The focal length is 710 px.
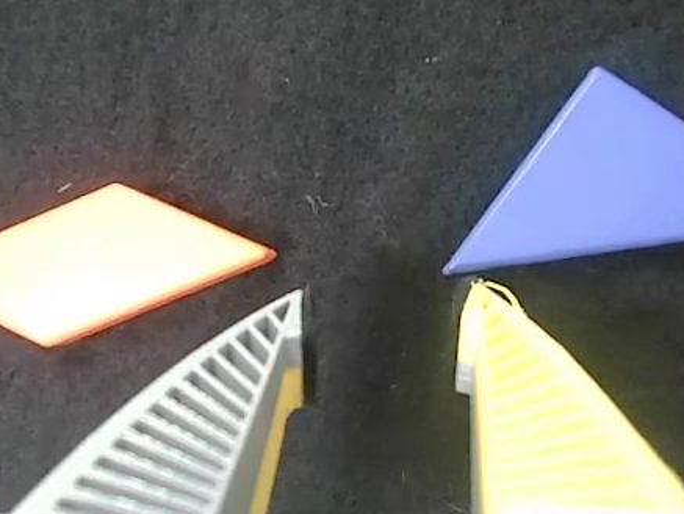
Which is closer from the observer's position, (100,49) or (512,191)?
(512,191)

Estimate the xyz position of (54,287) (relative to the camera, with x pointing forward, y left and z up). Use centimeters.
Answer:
(15.4, 6.2, -0.6)

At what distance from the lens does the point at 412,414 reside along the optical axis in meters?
0.146

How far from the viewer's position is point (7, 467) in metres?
0.162

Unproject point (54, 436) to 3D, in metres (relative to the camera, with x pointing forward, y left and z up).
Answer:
(0.160, 0.063, -0.039)

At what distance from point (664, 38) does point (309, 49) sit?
2.82 inches

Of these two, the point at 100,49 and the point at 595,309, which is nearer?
the point at 595,309

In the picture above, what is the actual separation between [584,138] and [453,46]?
0.111 feet

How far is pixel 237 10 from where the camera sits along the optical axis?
0.501 feet

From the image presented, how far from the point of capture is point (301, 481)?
0.150m

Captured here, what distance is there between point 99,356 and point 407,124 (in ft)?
0.274

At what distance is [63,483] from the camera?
0.088 m

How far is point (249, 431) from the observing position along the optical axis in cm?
9.9

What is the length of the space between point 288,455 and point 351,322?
3.0 cm

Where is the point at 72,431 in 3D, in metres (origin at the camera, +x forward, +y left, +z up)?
(0.159, 0.059, -0.038)

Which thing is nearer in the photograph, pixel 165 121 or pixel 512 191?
pixel 512 191

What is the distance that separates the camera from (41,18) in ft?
0.531

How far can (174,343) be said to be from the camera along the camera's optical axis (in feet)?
0.509

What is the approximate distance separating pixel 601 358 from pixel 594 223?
2.7cm

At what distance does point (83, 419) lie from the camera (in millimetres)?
159

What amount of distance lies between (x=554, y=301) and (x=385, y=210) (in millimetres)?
38
